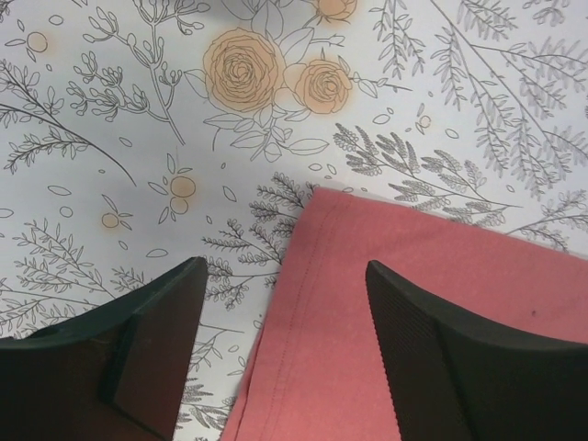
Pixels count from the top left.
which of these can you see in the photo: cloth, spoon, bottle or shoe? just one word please cloth
Depth-wise, which is further back, the surface at (571, 284) or the surface at (209, 18)? The surface at (571, 284).
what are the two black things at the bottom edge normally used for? gripping and picking things up
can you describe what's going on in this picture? a plain coral-red piece of fabric is lying on a white surface printed with dark leafy sprigs and peach-coloured flowers. two dark gripper fingers reach in from the bottom of the view, with the fabric partly between them.
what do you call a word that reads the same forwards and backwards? a palindrome
Estimate the camera's range to the point at (432, 255). Measure in inches. 8.0 inches.
Measure the straight-line distance from the surface at (31, 270) to the surface at (266, 387). Measure in inches. 5.8 inches.
